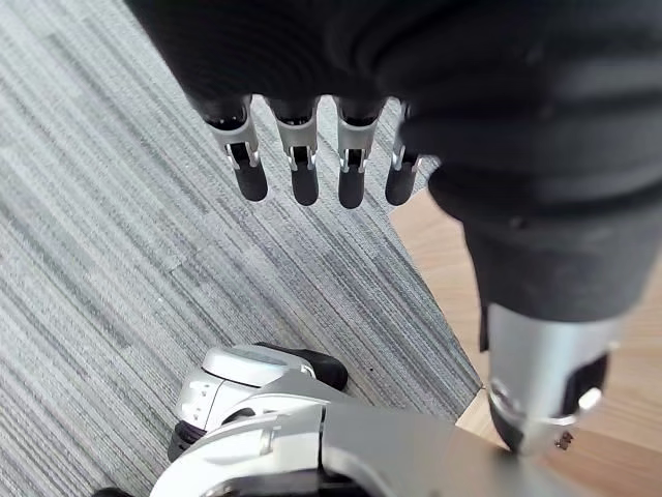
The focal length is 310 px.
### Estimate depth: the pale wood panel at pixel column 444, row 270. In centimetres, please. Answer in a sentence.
The camera is 56.1 centimetres from the pale wood panel at pixel column 444, row 270.

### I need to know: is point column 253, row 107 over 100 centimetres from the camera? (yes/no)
No

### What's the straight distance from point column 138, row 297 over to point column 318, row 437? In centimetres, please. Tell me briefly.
About 55.6 centimetres, straight-line.

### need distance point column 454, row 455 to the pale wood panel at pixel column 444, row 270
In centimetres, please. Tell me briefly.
Looks like 50.3 centimetres.

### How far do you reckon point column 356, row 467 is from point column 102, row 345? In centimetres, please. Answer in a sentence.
I get 58.5 centimetres.

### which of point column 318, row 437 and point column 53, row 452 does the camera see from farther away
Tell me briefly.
Point column 53, row 452.

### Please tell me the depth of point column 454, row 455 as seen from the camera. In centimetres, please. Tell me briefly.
Roughly 8.4 centimetres from the viewpoint.

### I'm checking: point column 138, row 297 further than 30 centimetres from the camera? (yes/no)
Yes

